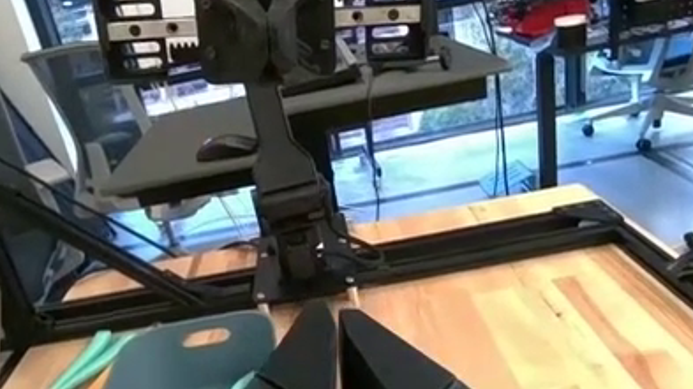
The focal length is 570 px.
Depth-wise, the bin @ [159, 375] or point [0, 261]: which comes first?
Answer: The bin @ [159, 375].
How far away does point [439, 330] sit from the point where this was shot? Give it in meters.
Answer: 0.587 meters.
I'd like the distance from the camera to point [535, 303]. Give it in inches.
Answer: 23.8 inches.
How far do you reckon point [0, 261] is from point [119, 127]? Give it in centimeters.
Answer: 169.1 centimeters.
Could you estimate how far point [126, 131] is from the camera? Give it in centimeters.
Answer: 221.3 centimeters.
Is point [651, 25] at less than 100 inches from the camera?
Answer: Yes.
